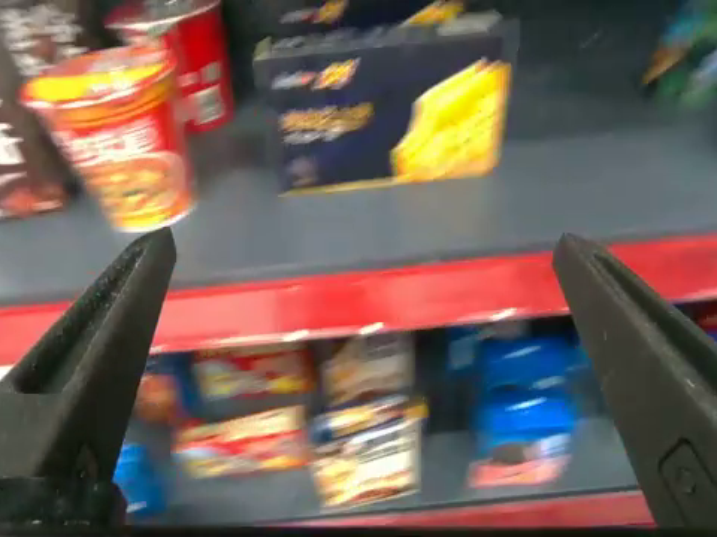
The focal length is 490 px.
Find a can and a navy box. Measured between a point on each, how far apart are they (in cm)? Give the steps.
Can: pixel (102, 97), depth: about 28.0 cm
Navy box: pixel (387, 96), depth: about 31.7 cm
Difference across the image: about 17.1 cm
Depth difference = 31.7 - 28.0 = 3.7 cm
Distance = sqrt(difference across the image^2 + depth difference^2) = sqrt(17.1^2 + 3.7^2) = 17.5 cm
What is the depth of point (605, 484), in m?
0.58
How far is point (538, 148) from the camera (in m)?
0.38
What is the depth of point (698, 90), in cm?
40.2
